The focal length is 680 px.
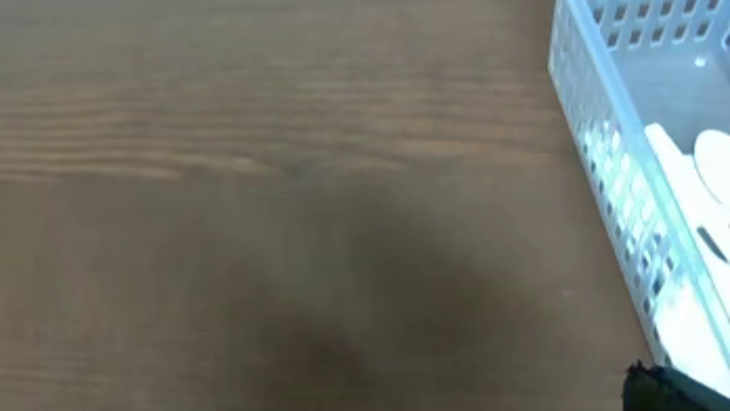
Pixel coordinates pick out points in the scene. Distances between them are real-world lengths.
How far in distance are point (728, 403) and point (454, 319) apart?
26.5cm

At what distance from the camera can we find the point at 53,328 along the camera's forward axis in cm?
35.1

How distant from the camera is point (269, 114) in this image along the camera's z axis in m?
0.42

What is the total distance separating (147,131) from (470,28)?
22.3 cm

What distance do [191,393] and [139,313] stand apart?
0.177 ft

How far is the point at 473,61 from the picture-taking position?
44.1 cm

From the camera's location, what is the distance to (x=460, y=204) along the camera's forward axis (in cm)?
38.3

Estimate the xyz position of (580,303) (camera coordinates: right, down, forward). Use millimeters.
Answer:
(104, 47, 350)

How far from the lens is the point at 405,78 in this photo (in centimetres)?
43.6

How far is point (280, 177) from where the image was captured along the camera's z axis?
39.8 cm

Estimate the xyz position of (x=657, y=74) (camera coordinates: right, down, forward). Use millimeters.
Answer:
(176, -80, 425)

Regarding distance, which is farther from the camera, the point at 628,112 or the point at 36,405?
the point at 36,405

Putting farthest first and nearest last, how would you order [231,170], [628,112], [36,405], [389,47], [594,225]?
[389,47] → [231,170] → [594,225] → [36,405] → [628,112]

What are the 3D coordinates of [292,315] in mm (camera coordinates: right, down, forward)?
(-38, 56, 350)

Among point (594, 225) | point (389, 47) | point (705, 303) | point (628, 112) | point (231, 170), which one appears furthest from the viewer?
point (389, 47)

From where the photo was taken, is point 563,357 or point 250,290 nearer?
point 563,357

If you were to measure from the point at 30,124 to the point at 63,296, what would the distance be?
0.448 ft

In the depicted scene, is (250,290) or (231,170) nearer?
(250,290)

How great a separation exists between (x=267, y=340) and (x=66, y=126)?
20.6 cm

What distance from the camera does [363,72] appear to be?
1.444 feet

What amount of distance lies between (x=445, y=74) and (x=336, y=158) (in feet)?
0.31

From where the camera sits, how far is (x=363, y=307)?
35.2 cm

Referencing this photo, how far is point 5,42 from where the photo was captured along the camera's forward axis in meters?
0.47
